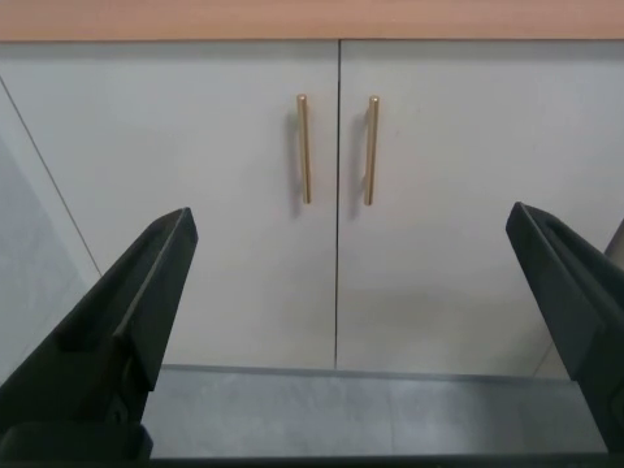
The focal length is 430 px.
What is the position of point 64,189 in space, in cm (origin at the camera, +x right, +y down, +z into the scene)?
(-34.4, -6.2, 58.5)

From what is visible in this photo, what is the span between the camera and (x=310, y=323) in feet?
2.505

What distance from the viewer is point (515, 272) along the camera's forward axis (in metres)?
0.655

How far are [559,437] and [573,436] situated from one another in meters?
0.032

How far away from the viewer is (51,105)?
505 millimetres

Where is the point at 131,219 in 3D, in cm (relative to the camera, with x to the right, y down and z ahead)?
(-26.3, -2.2, 61.5)

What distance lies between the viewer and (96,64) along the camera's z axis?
18.53 inches

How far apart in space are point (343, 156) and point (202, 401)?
66.6cm

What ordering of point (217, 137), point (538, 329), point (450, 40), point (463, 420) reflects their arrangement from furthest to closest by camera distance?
1. point (463, 420)
2. point (538, 329)
3. point (217, 137)
4. point (450, 40)

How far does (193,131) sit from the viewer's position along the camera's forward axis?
520 mm

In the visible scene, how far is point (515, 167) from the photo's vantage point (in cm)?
53.6

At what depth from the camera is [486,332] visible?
760 mm

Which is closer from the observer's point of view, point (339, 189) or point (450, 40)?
point (450, 40)

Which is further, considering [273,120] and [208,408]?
[208,408]

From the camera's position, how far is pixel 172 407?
91.0cm

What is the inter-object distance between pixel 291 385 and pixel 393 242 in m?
0.487

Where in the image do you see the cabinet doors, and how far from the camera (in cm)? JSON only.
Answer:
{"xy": [233, 234], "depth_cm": 62.8}

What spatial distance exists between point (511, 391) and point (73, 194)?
3.112 feet
